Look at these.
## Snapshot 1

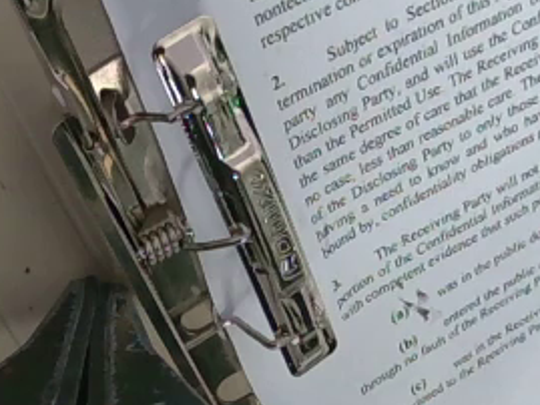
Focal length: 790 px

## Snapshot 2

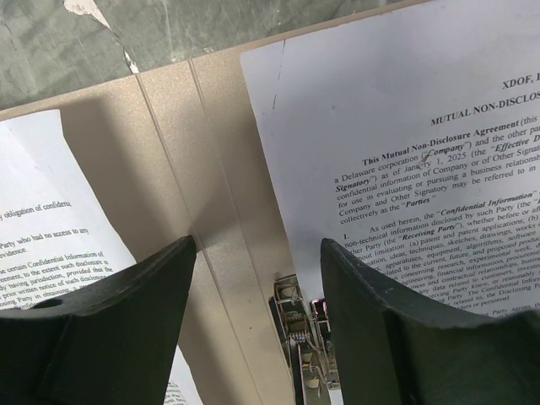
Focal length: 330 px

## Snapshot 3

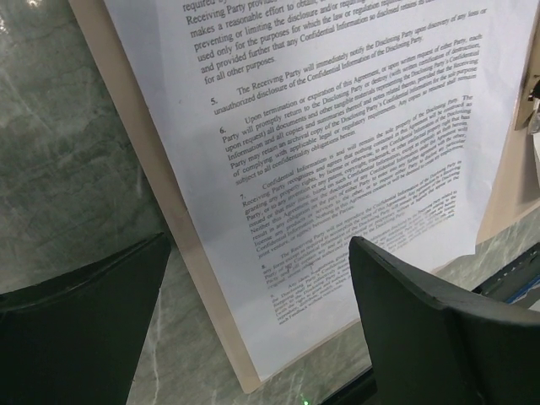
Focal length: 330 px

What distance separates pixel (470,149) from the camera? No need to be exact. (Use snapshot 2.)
Approx. 14 cm
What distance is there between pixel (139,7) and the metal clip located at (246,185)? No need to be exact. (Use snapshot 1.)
Approx. 3 cm
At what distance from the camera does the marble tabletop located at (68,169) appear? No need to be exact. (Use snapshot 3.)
Approx. 12 cm
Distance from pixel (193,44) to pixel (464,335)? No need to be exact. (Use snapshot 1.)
Approx. 11 cm
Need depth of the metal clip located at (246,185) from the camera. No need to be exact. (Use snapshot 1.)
Approx. 13 cm
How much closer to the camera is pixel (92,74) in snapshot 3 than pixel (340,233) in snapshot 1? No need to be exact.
6 cm
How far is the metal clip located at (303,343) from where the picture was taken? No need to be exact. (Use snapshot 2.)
Approx. 18 cm
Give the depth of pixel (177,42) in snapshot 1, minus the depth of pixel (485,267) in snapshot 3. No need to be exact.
-22 cm
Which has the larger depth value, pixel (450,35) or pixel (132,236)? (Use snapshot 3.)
Pixel (450,35)
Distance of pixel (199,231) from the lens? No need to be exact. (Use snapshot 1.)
Approx. 15 cm
